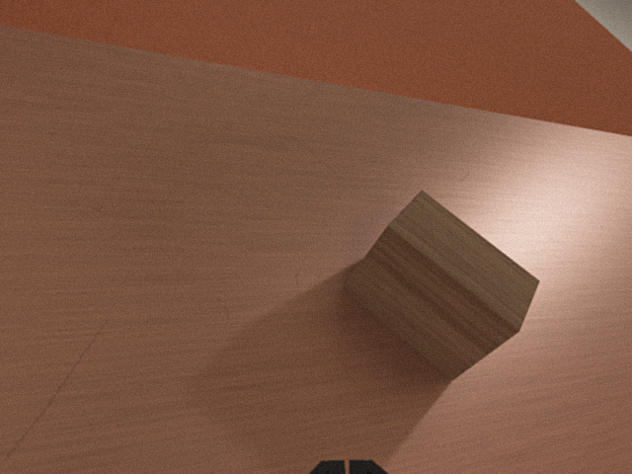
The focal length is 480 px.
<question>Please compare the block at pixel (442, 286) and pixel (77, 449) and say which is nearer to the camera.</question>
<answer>pixel (77, 449)</answer>
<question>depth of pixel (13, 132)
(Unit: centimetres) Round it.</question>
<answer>18</answer>
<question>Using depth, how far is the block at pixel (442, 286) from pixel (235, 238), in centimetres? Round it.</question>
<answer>8</answer>
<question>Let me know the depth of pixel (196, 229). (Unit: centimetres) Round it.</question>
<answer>19</answer>
